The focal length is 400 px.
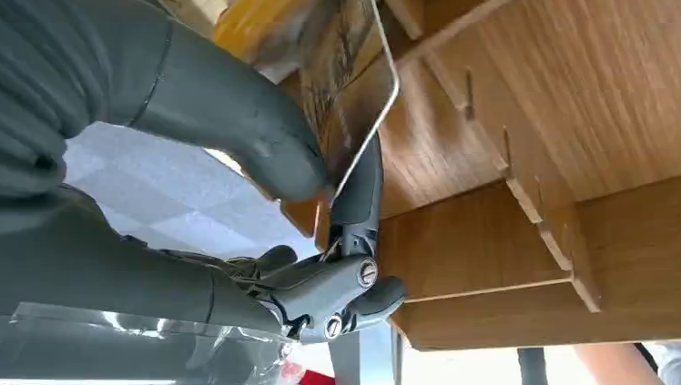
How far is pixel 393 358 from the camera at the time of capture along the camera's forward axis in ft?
4.545

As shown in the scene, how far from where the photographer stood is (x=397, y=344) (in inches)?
57.60

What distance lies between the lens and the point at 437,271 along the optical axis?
225 mm

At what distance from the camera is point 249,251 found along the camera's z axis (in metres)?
2.742

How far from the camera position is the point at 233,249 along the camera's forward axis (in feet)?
8.991

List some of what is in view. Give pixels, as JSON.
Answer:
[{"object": "thin card", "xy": [350, 65]}]

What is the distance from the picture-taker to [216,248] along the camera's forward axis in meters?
2.739
